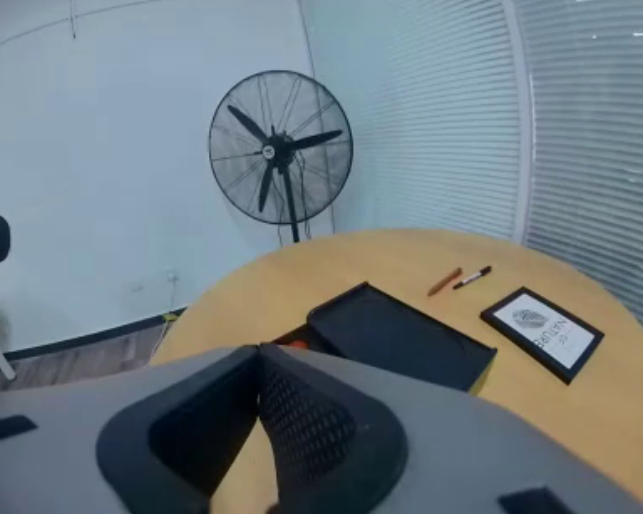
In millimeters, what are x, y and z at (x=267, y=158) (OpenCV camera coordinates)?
(-247, -470, 1125)

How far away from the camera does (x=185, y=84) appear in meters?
1.100

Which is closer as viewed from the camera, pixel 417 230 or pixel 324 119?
pixel 417 230

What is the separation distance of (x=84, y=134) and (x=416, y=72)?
167.3cm

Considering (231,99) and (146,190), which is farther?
(146,190)

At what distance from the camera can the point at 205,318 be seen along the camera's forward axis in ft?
1.715

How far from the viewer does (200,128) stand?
123.8 centimetres

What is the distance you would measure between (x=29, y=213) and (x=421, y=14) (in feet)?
7.138

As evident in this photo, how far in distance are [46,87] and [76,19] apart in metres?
0.457

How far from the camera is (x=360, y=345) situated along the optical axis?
1.199ft

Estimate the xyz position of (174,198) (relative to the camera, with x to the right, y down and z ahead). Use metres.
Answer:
(-0.862, -0.338, 1.306)

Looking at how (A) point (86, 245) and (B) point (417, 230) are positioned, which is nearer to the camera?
(B) point (417, 230)

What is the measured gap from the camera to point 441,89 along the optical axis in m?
0.779

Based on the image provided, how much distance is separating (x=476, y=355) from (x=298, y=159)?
3.873ft

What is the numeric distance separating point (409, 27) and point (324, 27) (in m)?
0.567

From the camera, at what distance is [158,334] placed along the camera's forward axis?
1478 mm

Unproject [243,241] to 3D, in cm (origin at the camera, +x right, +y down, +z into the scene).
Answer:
(-51.5, -9.5, 163.4)

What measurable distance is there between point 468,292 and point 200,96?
1552 mm

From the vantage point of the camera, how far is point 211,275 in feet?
5.272

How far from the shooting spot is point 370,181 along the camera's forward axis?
1265 millimetres

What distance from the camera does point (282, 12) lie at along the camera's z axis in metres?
1.176
